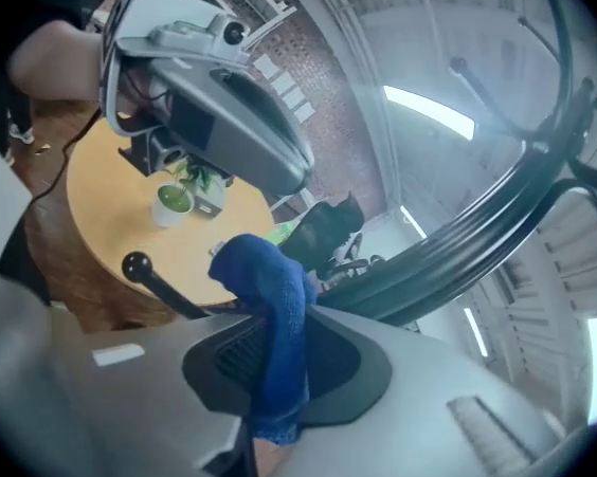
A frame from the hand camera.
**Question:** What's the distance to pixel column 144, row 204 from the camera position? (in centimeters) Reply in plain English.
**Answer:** Looking through the camera, pixel column 144, row 204 is about 35.1 centimetres away.

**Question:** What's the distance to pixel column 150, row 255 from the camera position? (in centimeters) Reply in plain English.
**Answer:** Looking through the camera, pixel column 150, row 255 is about 32.2 centimetres away.

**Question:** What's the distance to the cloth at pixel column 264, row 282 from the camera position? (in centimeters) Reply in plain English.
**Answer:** Looking through the camera, the cloth at pixel column 264, row 282 is about 10.5 centimetres away.

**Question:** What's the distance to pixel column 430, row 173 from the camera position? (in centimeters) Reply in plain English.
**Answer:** Looking through the camera, pixel column 430, row 173 is about 247.6 centimetres away.

